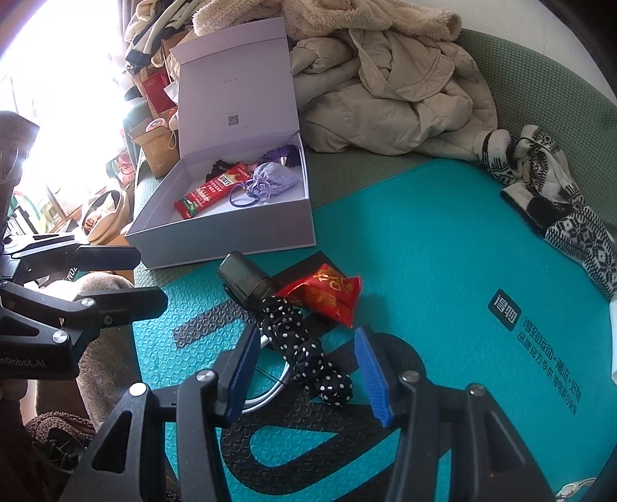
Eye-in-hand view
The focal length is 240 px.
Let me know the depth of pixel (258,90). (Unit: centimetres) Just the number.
33.1

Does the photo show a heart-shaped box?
Nope.

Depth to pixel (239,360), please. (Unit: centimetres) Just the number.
8.8

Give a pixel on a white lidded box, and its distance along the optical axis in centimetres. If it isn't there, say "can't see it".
(228,243), 24.5 cm

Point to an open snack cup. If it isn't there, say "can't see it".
can't see it

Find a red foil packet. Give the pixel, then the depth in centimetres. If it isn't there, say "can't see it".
(328,294), 18.3 cm

